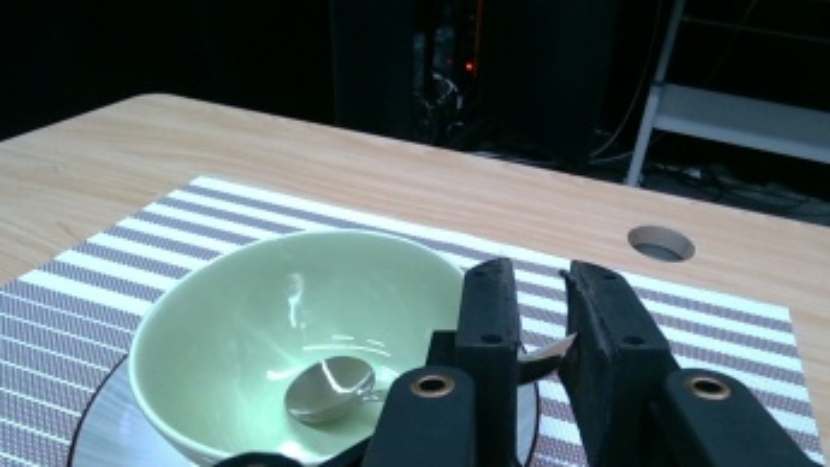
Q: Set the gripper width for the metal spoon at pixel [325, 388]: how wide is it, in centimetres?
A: 2.5 cm, roughly.
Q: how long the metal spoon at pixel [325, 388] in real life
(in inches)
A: It comes to about 1.4 in.
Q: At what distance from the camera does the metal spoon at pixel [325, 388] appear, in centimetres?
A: Somewhere near 21.4 cm.
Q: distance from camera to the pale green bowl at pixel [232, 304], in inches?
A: Somewhere near 8.5 in.
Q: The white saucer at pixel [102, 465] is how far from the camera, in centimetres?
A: Around 19.0 cm.
